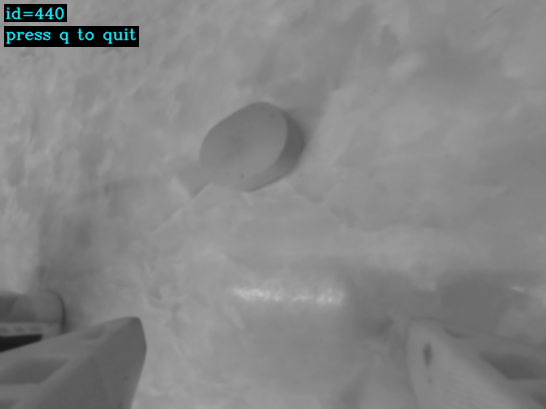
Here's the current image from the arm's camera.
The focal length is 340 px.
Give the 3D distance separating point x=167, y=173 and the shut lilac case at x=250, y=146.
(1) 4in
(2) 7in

1

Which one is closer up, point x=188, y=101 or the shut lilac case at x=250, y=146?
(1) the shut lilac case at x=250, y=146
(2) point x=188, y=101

1

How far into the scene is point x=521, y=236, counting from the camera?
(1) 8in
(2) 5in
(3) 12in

2

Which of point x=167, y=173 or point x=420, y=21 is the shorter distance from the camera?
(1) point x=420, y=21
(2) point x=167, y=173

1

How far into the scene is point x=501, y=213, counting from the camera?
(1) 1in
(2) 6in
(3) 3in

2

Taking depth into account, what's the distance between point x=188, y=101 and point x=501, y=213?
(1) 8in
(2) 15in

1

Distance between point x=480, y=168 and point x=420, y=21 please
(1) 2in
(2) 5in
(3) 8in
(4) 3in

4

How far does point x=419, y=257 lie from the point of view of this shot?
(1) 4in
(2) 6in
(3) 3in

2

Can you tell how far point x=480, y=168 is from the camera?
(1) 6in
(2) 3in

1

